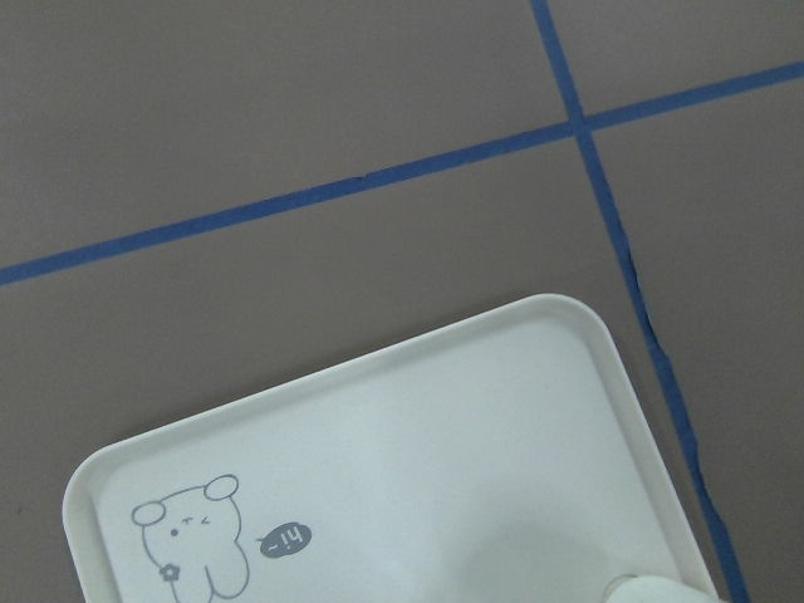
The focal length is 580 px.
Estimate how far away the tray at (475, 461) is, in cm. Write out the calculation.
Actual size: about 31.5 cm
Edges: (69, 483), (653, 442)
Size in pixels = sqrt((653 - 69)^2 + (483 - 442)^2) = 585 px
Depth = focal length * actual size / size in pixels = 580 * 31.5 / 585 = 31.2 cm
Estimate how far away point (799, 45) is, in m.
0.355
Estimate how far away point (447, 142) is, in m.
0.347
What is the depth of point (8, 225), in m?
0.340
